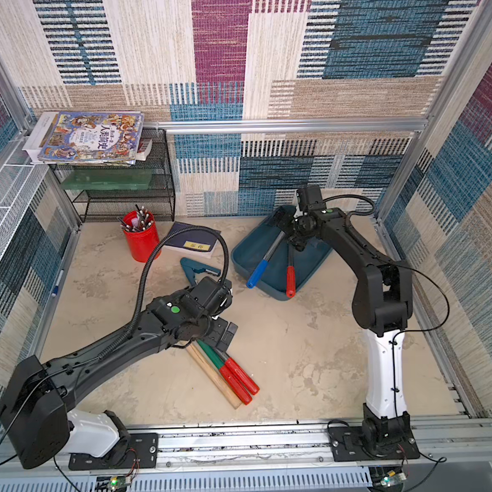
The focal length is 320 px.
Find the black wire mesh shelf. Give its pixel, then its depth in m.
(159, 196), 1.182 m
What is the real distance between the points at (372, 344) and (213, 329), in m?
0.325
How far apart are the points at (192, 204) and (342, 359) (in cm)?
73.0
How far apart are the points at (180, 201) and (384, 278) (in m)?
0.786
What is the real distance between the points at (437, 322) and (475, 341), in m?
0.144
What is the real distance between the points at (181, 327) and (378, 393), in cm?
43.2
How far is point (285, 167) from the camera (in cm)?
111.4
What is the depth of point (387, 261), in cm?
61.7
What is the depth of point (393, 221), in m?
1.204
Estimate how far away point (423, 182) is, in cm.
102.5
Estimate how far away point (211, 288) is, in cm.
61.3
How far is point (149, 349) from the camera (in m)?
0.518
